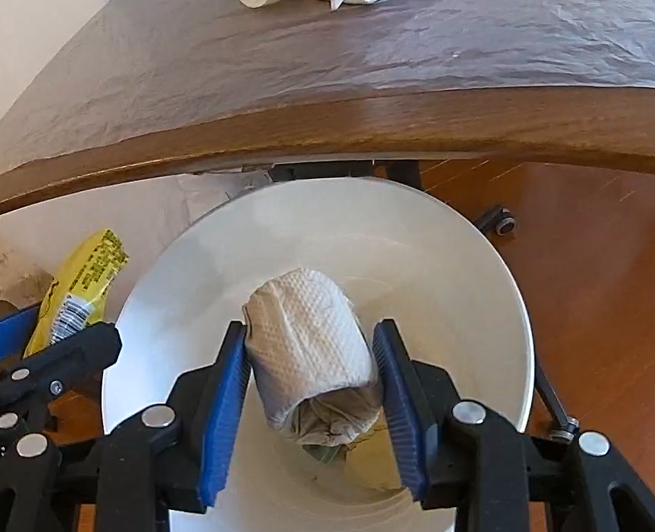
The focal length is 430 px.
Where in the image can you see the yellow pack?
[82, 288]

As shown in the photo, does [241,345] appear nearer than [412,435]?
No

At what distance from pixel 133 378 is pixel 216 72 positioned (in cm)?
22.0

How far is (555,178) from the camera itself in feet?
3.731

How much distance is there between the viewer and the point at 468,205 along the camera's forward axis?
116.0 cm

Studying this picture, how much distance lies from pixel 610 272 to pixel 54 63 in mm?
1242

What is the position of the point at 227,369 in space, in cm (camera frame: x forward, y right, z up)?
(9.6, -2.3, -2.4)

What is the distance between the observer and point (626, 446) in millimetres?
738

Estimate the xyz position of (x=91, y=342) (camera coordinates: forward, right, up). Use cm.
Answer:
(13.6, -8.5, -2.9)

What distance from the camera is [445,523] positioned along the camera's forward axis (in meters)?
0.187

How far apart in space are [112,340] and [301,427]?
84mm

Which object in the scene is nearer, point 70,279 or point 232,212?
point 70,279

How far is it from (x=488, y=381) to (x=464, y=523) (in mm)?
183

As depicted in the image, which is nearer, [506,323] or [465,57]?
[465,57]

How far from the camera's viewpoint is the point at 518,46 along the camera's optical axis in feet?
0.609

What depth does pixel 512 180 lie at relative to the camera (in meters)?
1.169

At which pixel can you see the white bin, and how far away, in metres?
(487, 295), 0.241 metres

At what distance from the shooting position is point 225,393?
8.9cm

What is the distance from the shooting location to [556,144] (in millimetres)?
152

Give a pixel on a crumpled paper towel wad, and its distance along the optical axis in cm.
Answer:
[310,350], 10.5 cm
